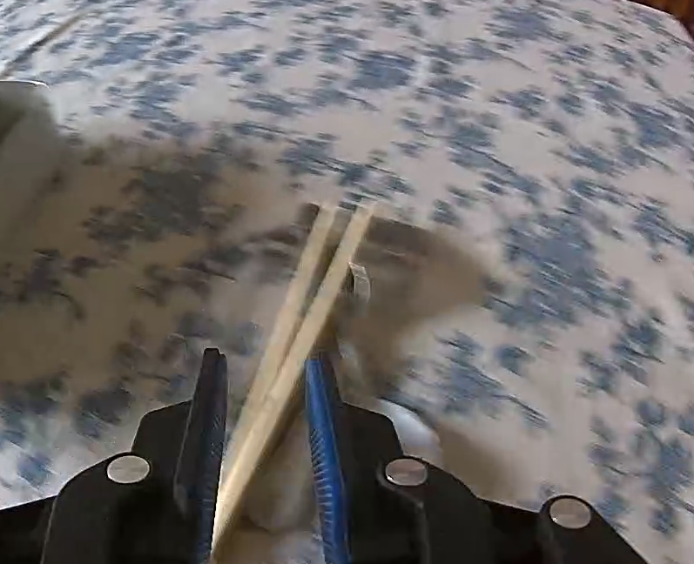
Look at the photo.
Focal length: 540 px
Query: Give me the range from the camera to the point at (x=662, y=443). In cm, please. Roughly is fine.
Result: Roughly 22 cm.
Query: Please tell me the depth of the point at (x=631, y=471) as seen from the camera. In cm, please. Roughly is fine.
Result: Roughly 21 cm.
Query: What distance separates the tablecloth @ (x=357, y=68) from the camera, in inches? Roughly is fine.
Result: About 16 in.
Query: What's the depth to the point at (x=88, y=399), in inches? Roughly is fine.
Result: It's about 9 in away.
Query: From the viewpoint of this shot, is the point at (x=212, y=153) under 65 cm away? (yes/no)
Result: Yes.
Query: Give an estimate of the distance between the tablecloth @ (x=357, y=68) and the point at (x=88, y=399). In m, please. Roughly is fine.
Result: Roughly 0.31 m.
